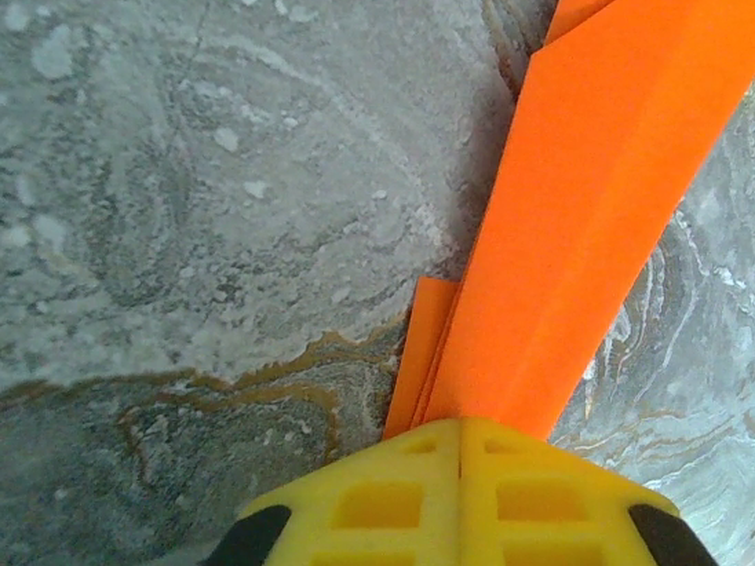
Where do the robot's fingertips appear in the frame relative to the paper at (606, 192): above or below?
Below
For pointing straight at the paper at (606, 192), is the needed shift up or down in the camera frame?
Up
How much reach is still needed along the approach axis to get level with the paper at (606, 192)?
0.016 meters
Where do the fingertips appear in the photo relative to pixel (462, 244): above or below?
Below
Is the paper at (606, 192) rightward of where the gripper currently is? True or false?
True
